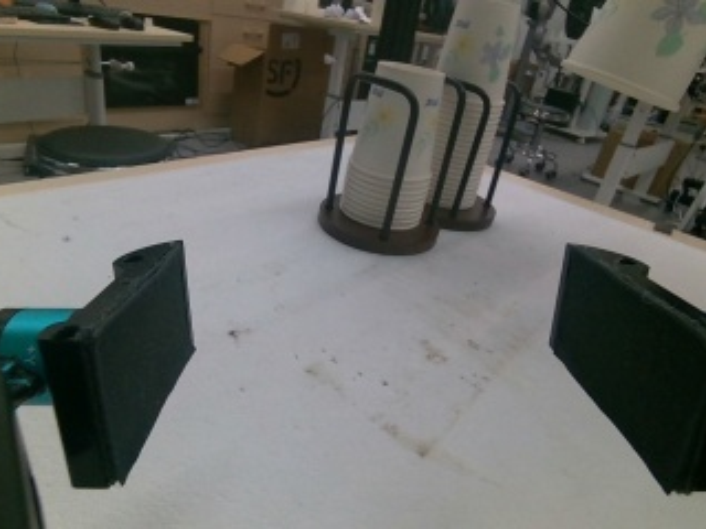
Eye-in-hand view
Operator: Tell me the distance from the viewpoint to the stacks at <391, 142>. Report lengths in m. Round it. Use a full sentence.
Robot: The distance from the camera to the stacks at <391, 142> is 0.37 m.
Operator: In this image, which is closer: point <199, 34> or point <671, 503>? Use a full sentence.
Robot: Between point <199, 34> and point <671, 503>, the lens is nearest to point <671, 503>.
Operator: Range to point <23, 131>? Report lengths in m. Round it. Use a full sentence.
Robot: The distance from the camera to point <23, 131> is 2.12 m.
Operator: I need to know if point <413, 397> is closer than 0.4 m to the camera. Yes or no?
Robot: Yes.
Operator: Does the camera see point <585, 430> from a shorter distance than point <98, 80>? Yes or no?
Robot: Yes.
Operator: For this image, determine the depth of point <301, 80>. Report lengths in m. Round it. Use a full sentence.
Robot: The range from the camera to point <301, 80> is 2.75 m.
Operator: If I drew a straight line from the stacks at <391, 142> to point <301, 80>, how long would it be? Report lengths in m. Round it. Use a full sentence.
Robot: Point <301, 80> lies at a distance from the stacks at <391, 142> of about 2.59 m.
